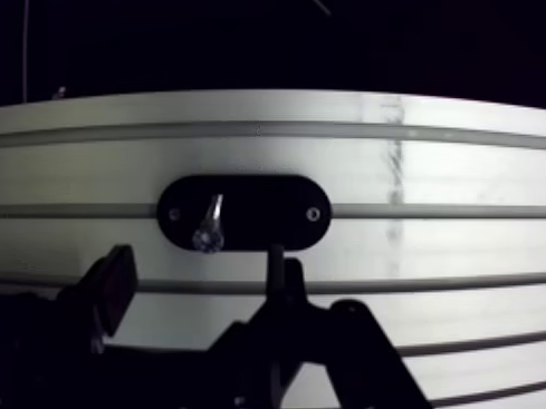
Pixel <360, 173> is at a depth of 10.2 inches.
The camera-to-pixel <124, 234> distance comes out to 10.4 inches.
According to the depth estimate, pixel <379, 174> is 10.2 inches from the camera.
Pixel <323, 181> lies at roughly 10.2 inches from the camera.
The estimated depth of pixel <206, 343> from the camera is 10.8 inches.
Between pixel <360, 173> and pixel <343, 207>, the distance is 0.9 inches.
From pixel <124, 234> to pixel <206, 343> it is 3.6 inches.
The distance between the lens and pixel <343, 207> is 10.4 inches.
